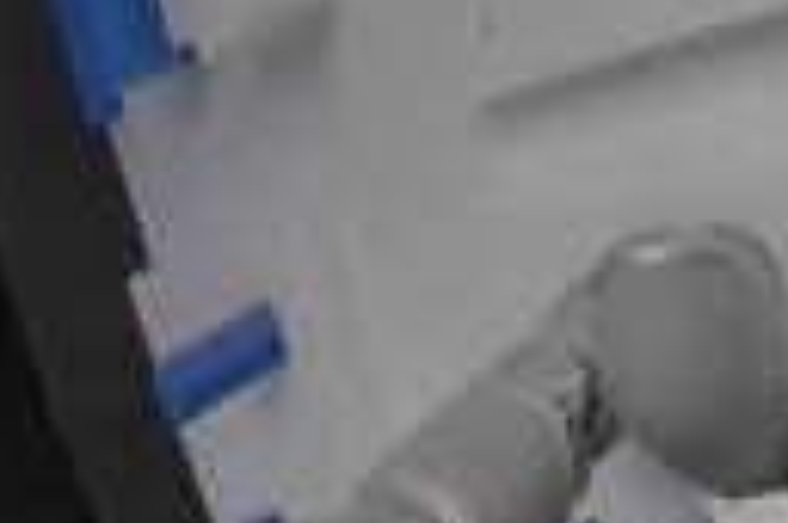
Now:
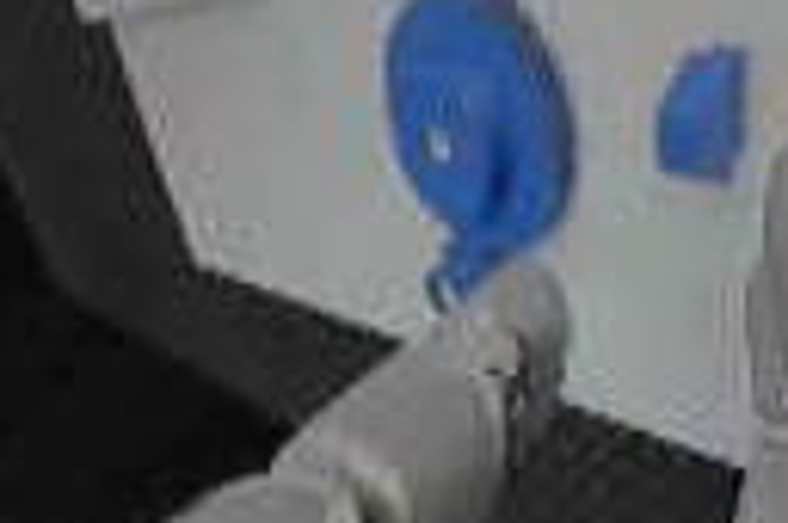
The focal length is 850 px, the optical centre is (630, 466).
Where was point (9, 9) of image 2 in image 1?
[131, 471]
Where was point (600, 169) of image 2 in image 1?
out of view
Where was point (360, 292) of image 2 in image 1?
out of view
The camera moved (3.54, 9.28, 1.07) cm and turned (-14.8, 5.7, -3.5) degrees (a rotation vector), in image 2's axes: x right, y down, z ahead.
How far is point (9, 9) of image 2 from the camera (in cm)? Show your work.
Same point in image 1: (131, 471)
Lens distortion: too large to triangulate
Depth ≈ 41.2 cm
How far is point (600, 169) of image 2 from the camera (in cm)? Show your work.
Same point in image 1: out of view, so can't triangulate
Depth ≈ 21.0 cm
